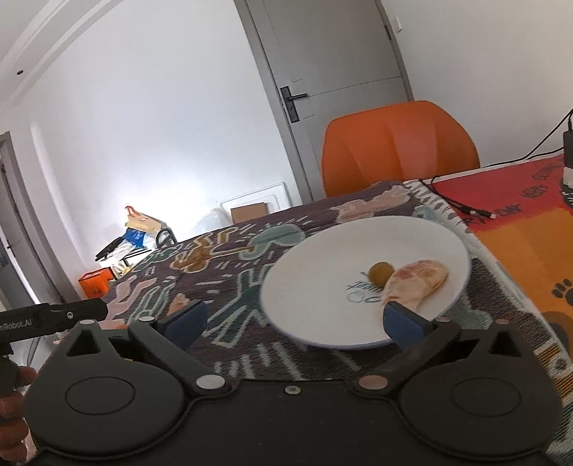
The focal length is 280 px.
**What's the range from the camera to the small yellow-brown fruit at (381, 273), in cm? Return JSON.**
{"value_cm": 25.7}

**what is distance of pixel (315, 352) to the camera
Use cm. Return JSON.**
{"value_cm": 22.0}

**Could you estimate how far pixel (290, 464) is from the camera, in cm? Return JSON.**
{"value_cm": 3.4}

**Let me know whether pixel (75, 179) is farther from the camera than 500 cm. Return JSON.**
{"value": false}

